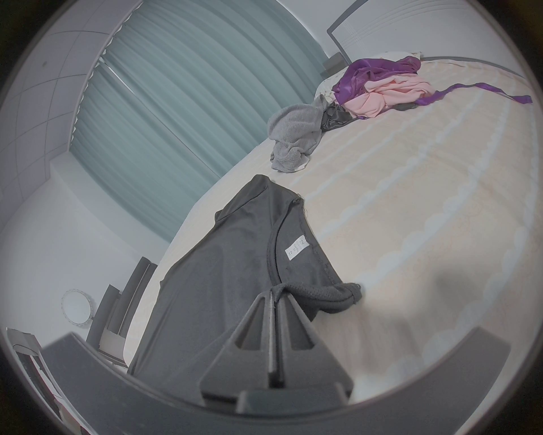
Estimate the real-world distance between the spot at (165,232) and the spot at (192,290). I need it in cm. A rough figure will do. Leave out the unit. 246
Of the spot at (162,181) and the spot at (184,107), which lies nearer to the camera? spot at (184,107)
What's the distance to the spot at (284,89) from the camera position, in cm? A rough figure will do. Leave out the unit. 113
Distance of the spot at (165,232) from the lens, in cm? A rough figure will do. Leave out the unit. 214
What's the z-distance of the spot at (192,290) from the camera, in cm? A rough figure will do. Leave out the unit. 28
